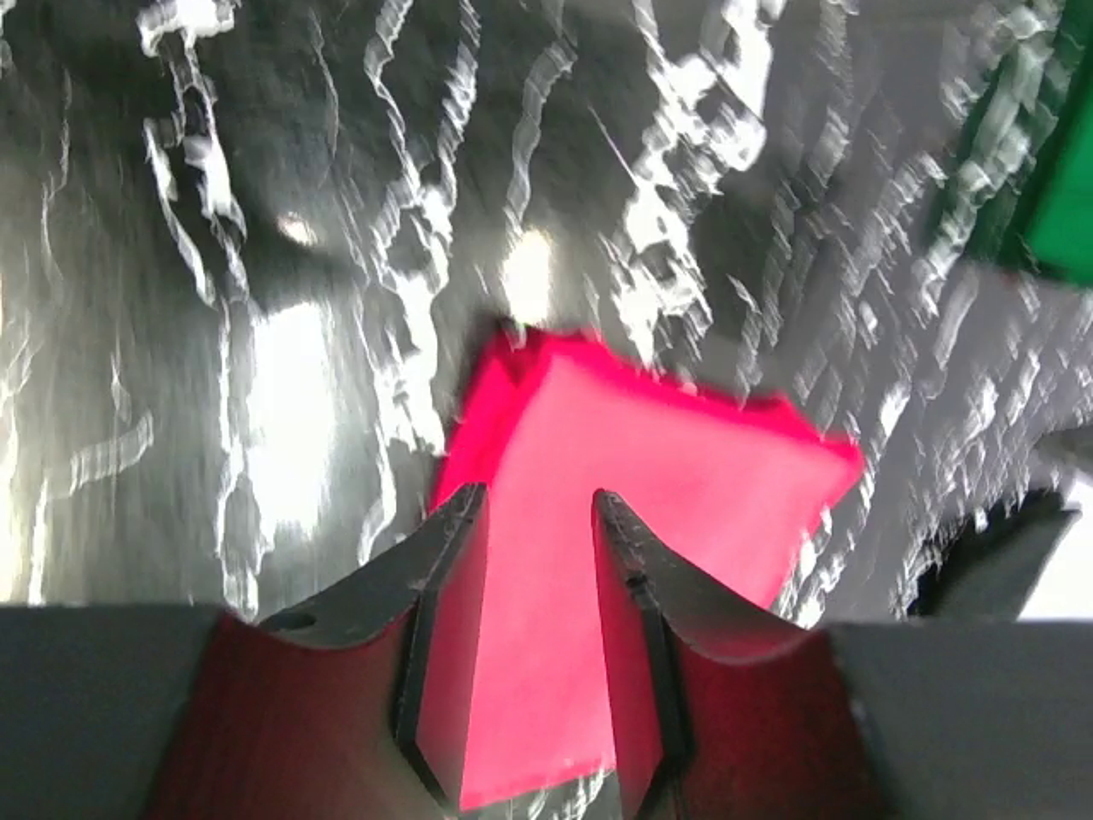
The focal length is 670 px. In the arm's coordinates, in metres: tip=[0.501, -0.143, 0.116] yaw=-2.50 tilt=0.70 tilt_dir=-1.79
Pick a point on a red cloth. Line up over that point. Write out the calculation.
Red cloth: at (730, 479)
Spot straight below the gripper: (385, 367)
Offset right in the picture ≈ 0.143 m
Offset up in the picture ≈ -0.071 m
Picture right, in the arm's axes = (cos(yaw), sin(yaw)) = (cos(-2.50), sin(-2.50)) = (-0.801, -0.598)
Picture up, in the arm's axes = (-sin(yaw), cos(yaw)) = (0.598, -0.801)
Move = offset right × picture right + offset up × picture up = 0.143 × (-0.801, -0.598) + (-0.071) × (0.598, -0.801) = (-0.157, -0.029) m
New position = tip + move = (0.501, -0.143) + (-0.157, -0.029) = (0.344, -0.172) m
Length of the move = √((-0.157)² + (-0.029)²) = 0.160 m
Lined up to begin with (within 0.02 m)? 0.160 ≥ 0.02, so no
